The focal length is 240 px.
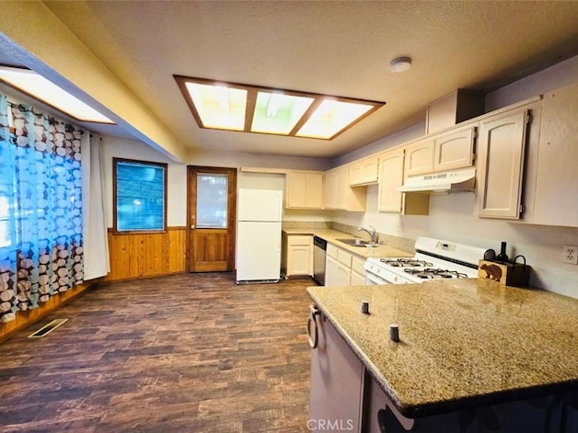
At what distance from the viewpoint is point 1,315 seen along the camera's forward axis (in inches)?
91.0

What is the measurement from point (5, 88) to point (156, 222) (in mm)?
2537

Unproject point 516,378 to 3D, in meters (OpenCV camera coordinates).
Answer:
(0.68, 0.48, 0.73)

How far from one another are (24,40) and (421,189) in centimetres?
265

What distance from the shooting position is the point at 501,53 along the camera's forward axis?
153 centimetres

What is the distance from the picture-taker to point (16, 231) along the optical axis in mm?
2418

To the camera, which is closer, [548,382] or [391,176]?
[548,382]

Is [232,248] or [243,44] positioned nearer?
[243,44]

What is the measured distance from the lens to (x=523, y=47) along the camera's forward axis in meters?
1.46

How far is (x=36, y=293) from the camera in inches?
105

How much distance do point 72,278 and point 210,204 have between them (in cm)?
232

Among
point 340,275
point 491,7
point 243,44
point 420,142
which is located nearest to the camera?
point 491,7

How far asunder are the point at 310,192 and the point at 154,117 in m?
2.91

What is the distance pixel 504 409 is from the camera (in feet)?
2.69

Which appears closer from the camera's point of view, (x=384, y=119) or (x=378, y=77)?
(x=378, y=77)

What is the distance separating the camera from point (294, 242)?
455 cm

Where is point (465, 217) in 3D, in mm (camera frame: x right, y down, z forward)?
(1578, 8, 2179)

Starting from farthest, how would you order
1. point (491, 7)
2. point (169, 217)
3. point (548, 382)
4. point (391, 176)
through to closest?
point (169, 217), point (391, 176), point (491, 7), point (548, 382)

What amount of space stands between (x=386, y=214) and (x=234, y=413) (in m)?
2.80

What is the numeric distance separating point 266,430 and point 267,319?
1443 millimetres

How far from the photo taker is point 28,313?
8.81 feet

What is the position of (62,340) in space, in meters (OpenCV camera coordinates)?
(-2.23, 1.22, 2.42)

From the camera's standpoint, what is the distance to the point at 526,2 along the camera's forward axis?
3.76 feet
